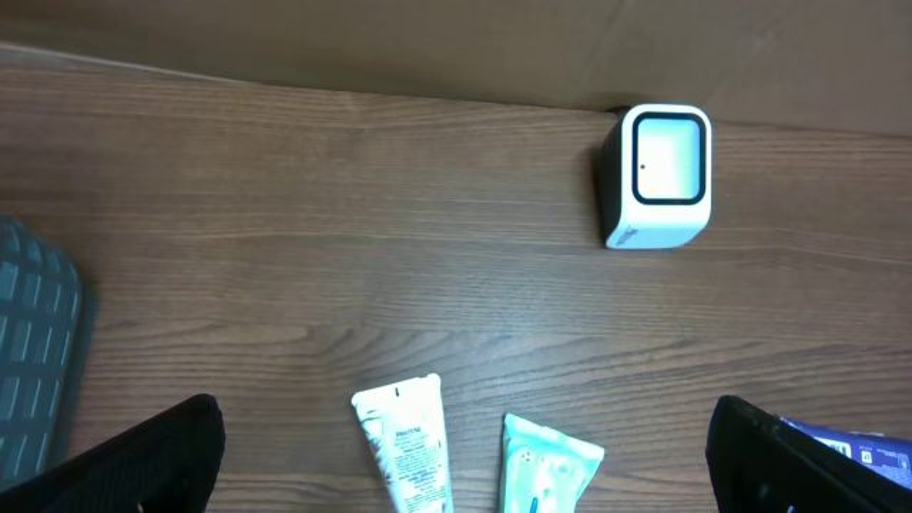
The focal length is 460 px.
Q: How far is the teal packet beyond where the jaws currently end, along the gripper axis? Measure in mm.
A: Approx. 202 millimeters.
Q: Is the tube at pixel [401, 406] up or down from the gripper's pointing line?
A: Down.
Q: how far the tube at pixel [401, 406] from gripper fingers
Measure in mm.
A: Approx. 307 millimeters.
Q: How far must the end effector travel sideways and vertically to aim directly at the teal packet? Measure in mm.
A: 80 millimeters right, 253 millimeters down.
